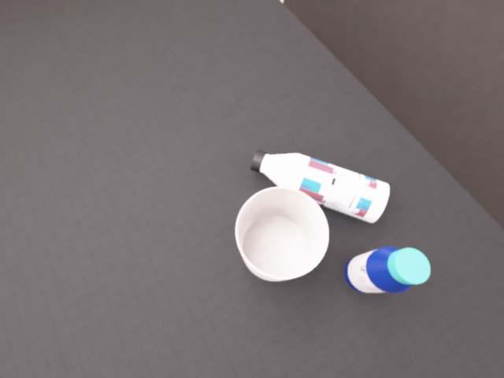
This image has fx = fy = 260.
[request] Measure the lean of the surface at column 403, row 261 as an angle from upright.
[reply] 90°
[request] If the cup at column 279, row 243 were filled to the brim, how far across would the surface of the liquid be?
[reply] 8.7 centimetres
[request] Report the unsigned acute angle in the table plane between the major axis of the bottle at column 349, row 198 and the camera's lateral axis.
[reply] 22°
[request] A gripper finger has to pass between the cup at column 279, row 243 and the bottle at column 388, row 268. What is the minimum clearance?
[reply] 5.0 centimetres
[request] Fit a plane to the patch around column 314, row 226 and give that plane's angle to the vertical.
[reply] 1°
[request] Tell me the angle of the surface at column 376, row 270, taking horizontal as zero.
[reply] 69°
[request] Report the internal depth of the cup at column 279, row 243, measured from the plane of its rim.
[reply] 9.8 centimetres
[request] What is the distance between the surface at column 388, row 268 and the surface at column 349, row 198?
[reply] 10.3 centimetres
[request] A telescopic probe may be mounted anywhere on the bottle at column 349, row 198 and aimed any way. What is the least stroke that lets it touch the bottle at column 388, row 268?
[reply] 4.1 centimetres
